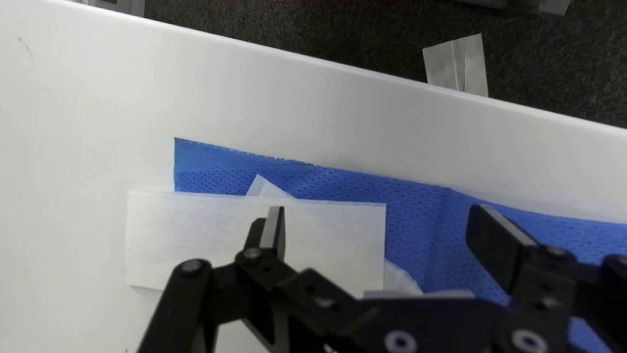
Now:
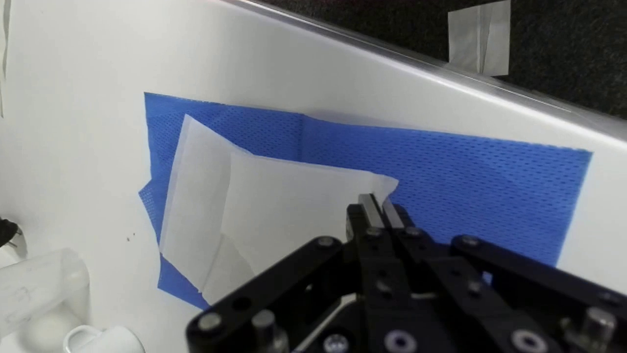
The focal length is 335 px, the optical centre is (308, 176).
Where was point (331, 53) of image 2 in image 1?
[423, 100]
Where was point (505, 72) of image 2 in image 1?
hidden
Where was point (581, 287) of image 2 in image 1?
on the gripper
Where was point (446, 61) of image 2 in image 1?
hidden
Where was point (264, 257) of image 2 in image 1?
out of view
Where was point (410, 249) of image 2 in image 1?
on the gripper
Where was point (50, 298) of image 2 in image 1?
out of view
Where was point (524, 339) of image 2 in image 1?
on the gripper
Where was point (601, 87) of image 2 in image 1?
[579, 109]
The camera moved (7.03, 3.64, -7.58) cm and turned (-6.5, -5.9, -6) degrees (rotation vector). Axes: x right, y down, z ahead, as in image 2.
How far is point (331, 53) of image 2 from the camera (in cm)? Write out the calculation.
Same point in image 1: (423, 100)
Lens distortion: small
Corrected for the turn = (423, 100) rotated by (6.5, 5.9, 6) degrees = (478, 70)
Shift in x = 478 - 331 = 147 px
Pixels from centre = 478 - 308 = 170 px
Depth = (focal length * move right - pixels from centre * move ahead) / shift = (335 * 7.03 - 170 * (-7.58)) / 147 = (2355.05 - (-1288.6)) / 147 = 3643.65 / 147 = 24.8 cm
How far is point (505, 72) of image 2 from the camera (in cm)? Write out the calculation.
Same point in image 1: hidden, so can't triangulate
Depth by eye ≈ 94.9 cm
